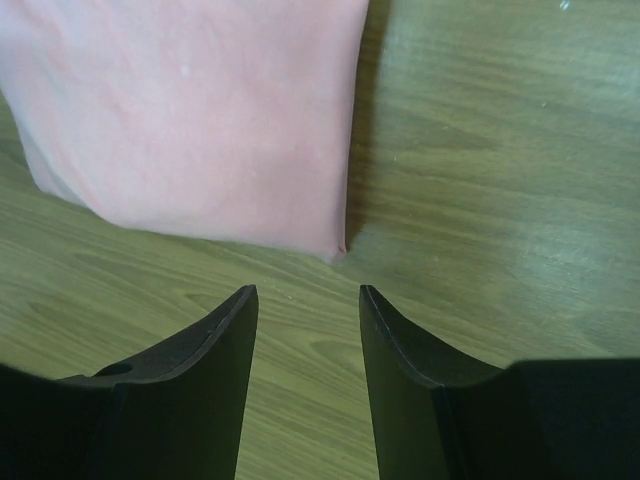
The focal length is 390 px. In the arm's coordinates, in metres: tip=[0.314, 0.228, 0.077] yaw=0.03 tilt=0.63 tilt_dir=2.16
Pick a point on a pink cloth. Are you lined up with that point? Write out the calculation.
Pink cloth: pixel (178, 117)
Where the gripper would land if lowered vertically: (347, 249)
Error right in the image ≈ -0.078 m
Error up in the image ≈ 0.063 m
Image right, in the arm's axes = (cos(yaw), sin(yaw)) = (cos(0.03), sin(0.03)) = (1.000, 0.030)
Image up, in the arm's axes = (-sin(yaw), cos(yaw)) = (-0.030, 1.000)
Move = error right × image right + error up × image up = -0.078 × (1.000, 0.030) + 0.063 × (-0.030, 1.000) = (-0.080, 0.061) m
New position = tip + move = (0.314, 0.228) + (-0.080, 0.061) = (0.234, 0.289) m
Distance to move = √((-0.080)² + 0.061²) = 0.101 m
Lined up (within 0.02 m)? 0.101 ≥ 0.02, so no
